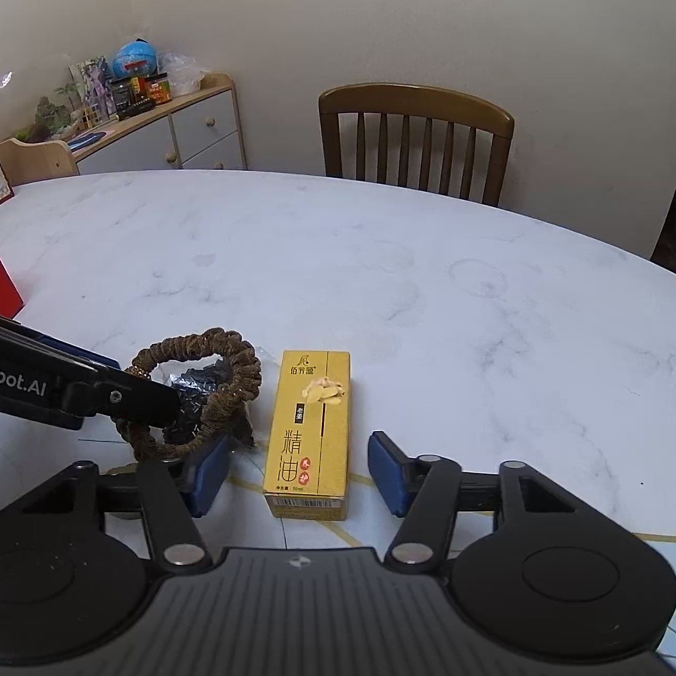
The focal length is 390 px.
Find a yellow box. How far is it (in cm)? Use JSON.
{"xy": [307, 466], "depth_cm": 13.9}
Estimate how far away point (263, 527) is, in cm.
15.3
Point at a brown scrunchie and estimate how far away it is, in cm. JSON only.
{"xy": [217, 341], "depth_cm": 14.8}
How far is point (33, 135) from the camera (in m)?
0.618
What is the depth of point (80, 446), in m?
0.185
